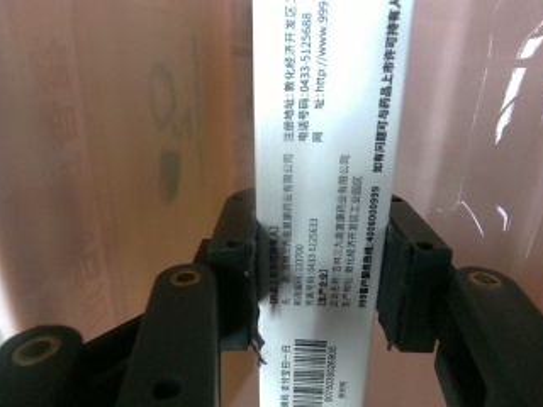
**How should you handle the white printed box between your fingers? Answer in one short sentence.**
Hold it with a gentle, steady grip so that it doesn't get crushed or slip.

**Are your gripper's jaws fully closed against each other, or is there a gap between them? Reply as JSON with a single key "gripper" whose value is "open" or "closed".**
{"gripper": "open"}

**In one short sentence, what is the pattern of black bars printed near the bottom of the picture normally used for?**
It is a barcode, normally scanned to identify or track a product.

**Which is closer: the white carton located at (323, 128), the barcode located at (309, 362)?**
the white carton

